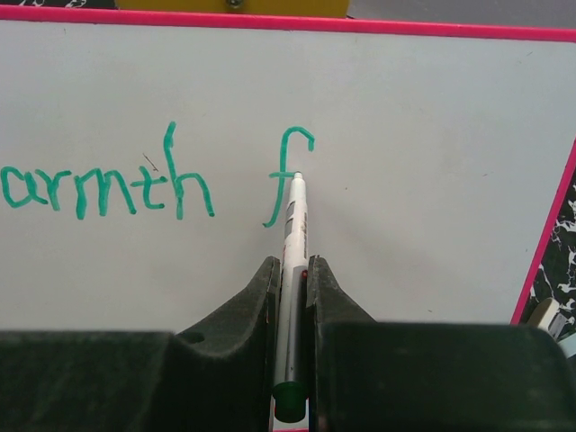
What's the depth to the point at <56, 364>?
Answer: The point at <56, 364> sits about 33 millimeters away.
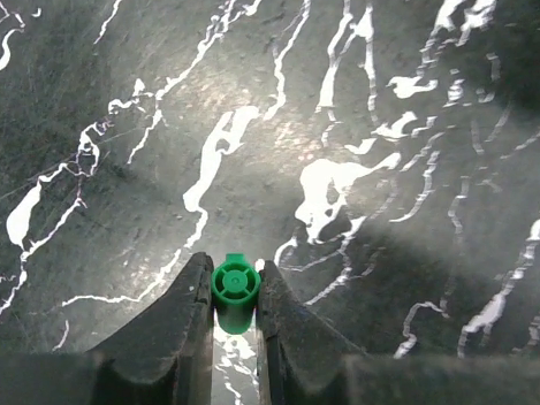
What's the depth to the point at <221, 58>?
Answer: The point at <221, 58> sits about 205 millimeters away.
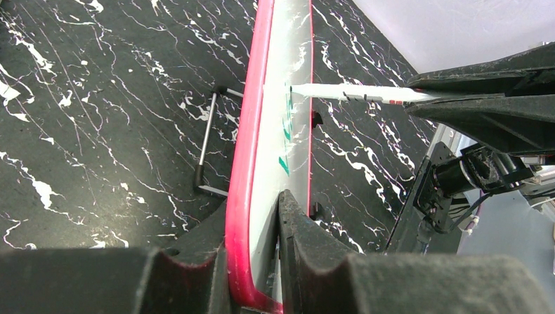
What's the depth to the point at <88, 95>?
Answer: The point at <88, 95> sits about 314 millimeters away.
